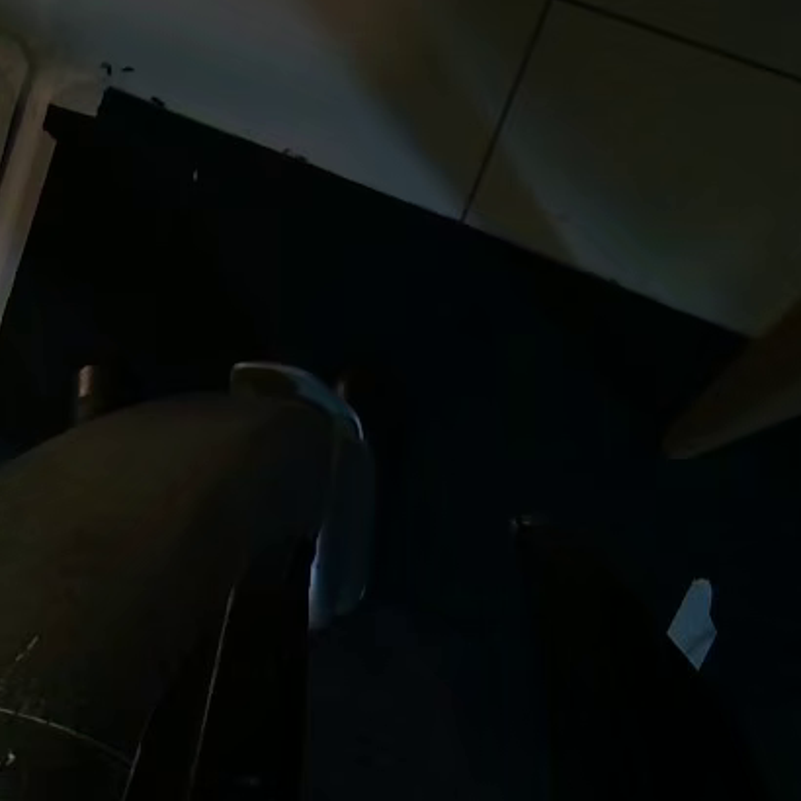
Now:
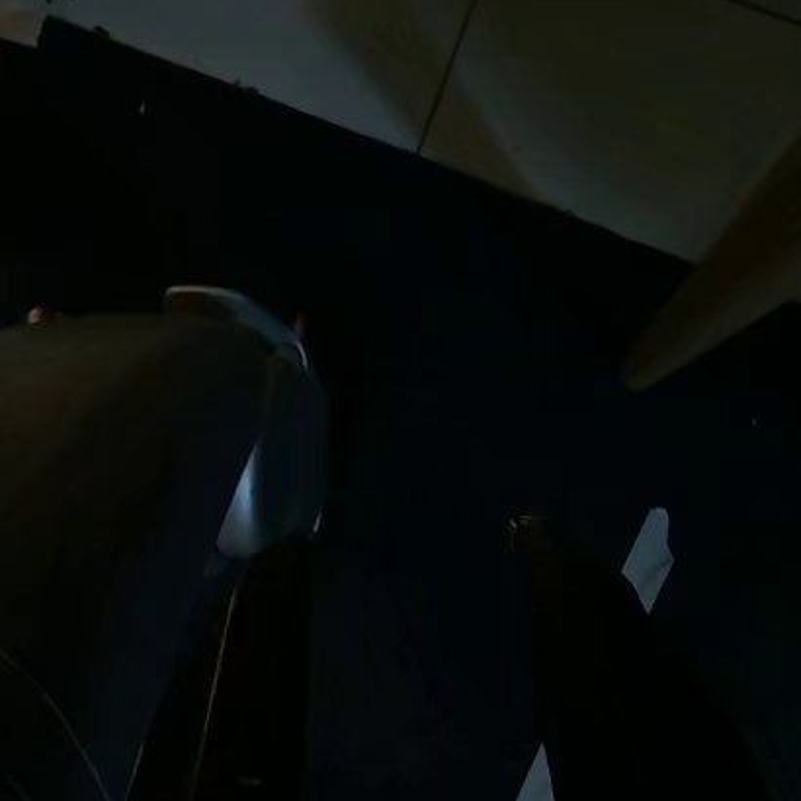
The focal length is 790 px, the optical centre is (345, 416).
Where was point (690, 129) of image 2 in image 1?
[738, 201]
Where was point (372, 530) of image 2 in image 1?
[410, 592]
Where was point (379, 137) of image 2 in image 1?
[425, 205]
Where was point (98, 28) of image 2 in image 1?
[155, 99]
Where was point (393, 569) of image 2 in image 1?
[431, 632]
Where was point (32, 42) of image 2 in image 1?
[92, 111]
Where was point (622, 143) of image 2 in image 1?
[668, 213]
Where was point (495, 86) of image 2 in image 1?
[541, 157]
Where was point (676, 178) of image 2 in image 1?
[724, 249]
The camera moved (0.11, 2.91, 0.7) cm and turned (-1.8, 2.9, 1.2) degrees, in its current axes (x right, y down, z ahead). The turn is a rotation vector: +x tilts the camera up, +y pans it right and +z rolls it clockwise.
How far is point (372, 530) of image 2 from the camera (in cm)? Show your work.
In image 1: (410, 592)
Lens distortion: small
With the camera's turn undone = (410, 592) rotated by (1.8, -2.9, -1.2) degrees = (373, 565)
Shift in y = 565 − 530 = 35 px
Pixels from centre = 565 − 416 = 149 px
Depth = (focal length × move down − pixels from centre × move ahead) ÷ shift = (790 × 2.91 − 149 × 0.7) ÷ 35 = (2298.9 − 104.3) ÷ 35 = 2194.6 ÷ 35 = 62.7 cm
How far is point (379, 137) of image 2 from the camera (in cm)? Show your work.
In image 1: (425, 205)
Lens distortion: small
With the camera's turn undone = (425, 205) rotated by (1.8, -2.9, -1.2) degrees = (381, 178)
Shift in y = 178 − 137 = 41 px
Pixels from centre = 178 − 416 = -238 px
Depth = (focal length × move down − pixels from centre × move ahead) ÷ shift = (790 × 2.91 − (-238) × 0.7) ÷ 41 = (2298.9 − (-166.6)) ÷ 41 = 2465.5 ÷ 41 = 60.1 cm
